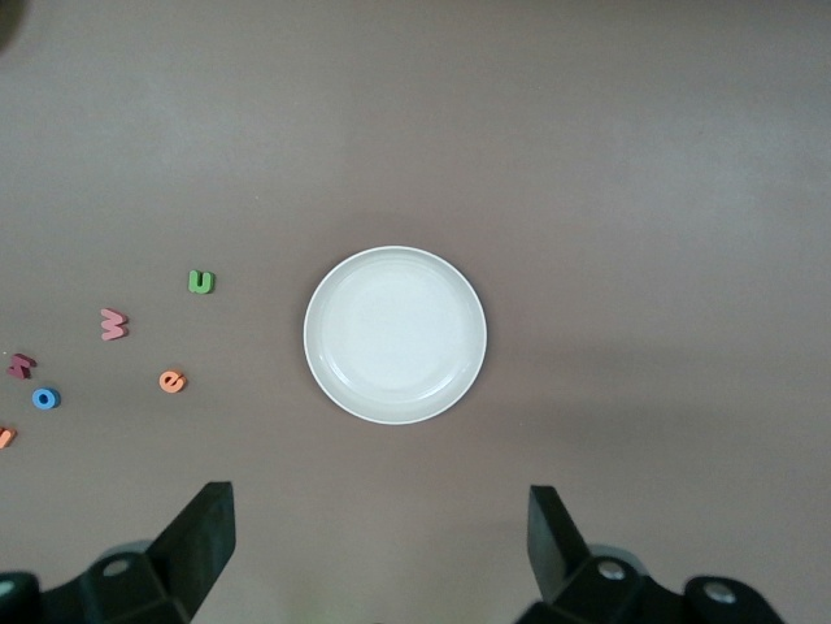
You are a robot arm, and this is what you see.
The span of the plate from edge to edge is 198 millimeters.
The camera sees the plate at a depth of 564 millimeters.
